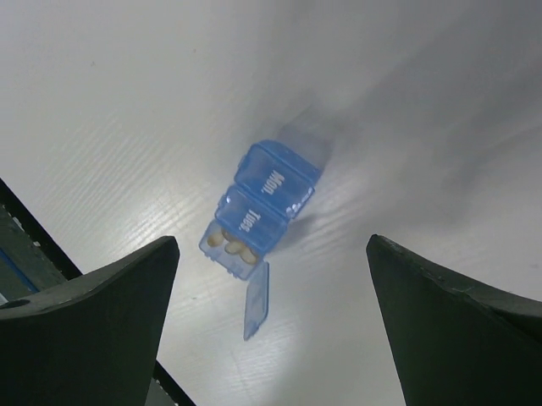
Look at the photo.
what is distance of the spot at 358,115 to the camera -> 16.3 cm
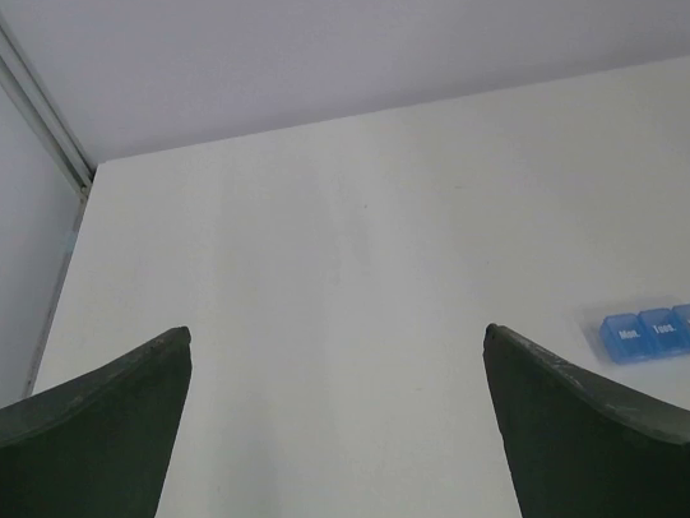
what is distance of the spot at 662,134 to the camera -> 58.2 cm
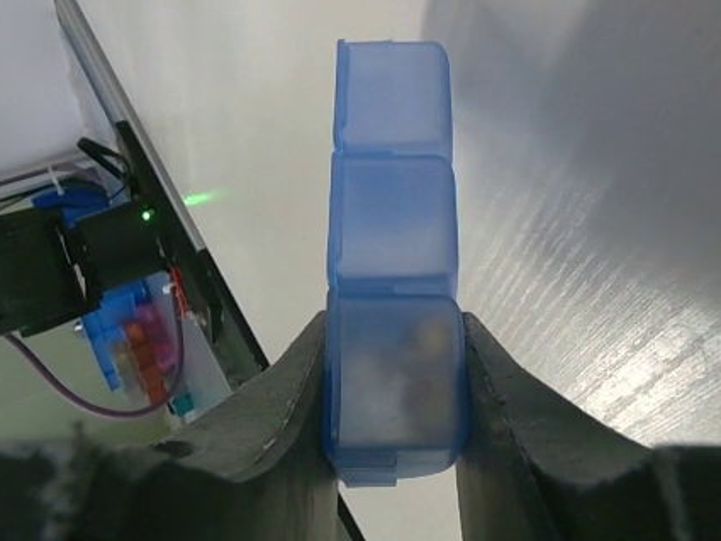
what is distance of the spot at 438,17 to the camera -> 15.5 cm
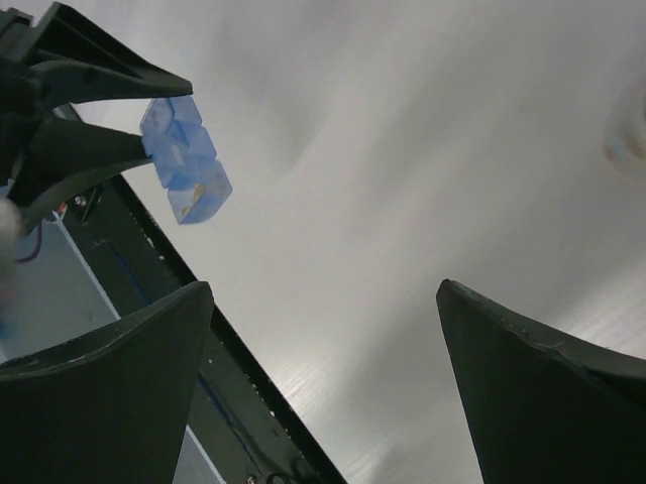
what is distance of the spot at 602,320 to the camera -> 23.9 cm
